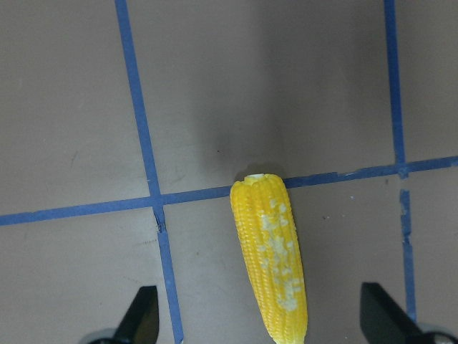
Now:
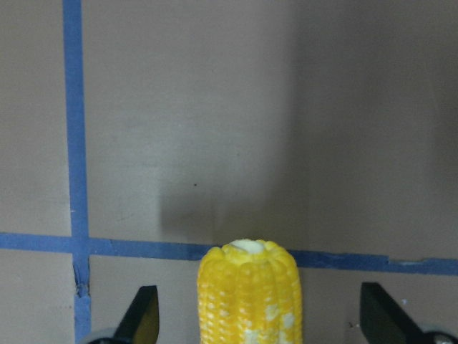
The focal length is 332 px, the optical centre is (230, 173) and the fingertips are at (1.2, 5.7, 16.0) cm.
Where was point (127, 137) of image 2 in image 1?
[174, 130]
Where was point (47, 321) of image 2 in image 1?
[143, 252]
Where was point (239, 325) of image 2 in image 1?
[258, 214]
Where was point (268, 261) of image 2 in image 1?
[267, 179]
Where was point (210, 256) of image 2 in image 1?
[235, 185]
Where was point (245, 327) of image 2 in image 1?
[260, 214]
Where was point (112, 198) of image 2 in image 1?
[171, 168]
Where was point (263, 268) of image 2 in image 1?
[264, 182]
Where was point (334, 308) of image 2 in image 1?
[312, 209]
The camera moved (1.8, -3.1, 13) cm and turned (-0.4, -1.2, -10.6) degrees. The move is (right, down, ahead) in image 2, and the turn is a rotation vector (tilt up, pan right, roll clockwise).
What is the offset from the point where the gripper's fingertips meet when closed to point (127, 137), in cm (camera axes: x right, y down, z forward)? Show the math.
Match in image 1: (174, 130)
Lens distortion: small
Corrected for the turn = (174, 130) rotated by (0.4, 1.2, 10.6) degrees = (190, 119)
Shift in x = 190 - 127 = 63 px
Pixels from centre = 190 - 230 = -40 px
Depth = (focal length * move right - pixels from centre * move ahead) / shift = (332 * 1.8 - (-40) * 13) / 63 = (597.6 - (-520)) / 63 = 1117.6 / 63 = 17.7 cm
Right of the camera = (x - centre x) * depth / focal length = (127 - 230) * 17.7 / 332 = -5.5 cm
Down from the camera = (y - centre y) * depth / focal length = (137 - 173) * 17.7 / 332 = -1.9 cm
From the fingertips = (right, down, depth) - fingertips = (-5.5, -1.9, 17.7) - (1.2, 5.7, 16.0) = (-6.7, -7.6, 1.7) cm
If I closed now, would that point be between the fingertips? no
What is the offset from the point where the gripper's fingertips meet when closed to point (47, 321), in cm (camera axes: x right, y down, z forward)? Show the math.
Match in image 1: (143, 252)
Lens distortion: small
Corrected for the turn = (143, 252) rotated by (0.4, 1.2, 10.6) degrees = (138, 233)
Shift in x = 138 - 47 = 91 px
Pixels from centre = 138 - 230 = -92 px
Depth = (focal length * move right - pixels from centre * move ahead) / shift = (332 * 1.8 - (-92) * 13) / 91 = (597.6 - (-1196)) / 91 = 1793.6 / 91 = 19.7 cm
Right of the camera = (x - centre x) * depth / focal length = (47 - 230) * 19.7 / 332 = -10.9 cm
Down from the camera = (y - centre y) * depth / focal length = (321 - 173) * 19.7 / 332 = 8.8 cm
From the fingertips = (right, down, depth) - fingertips = (-10.9, 8.8, 19.7) - (1.2, 5.7, 16.0) = (-12.1, 3.1, 3.7) cm
If I closed now, would that point be between the fingertips? no
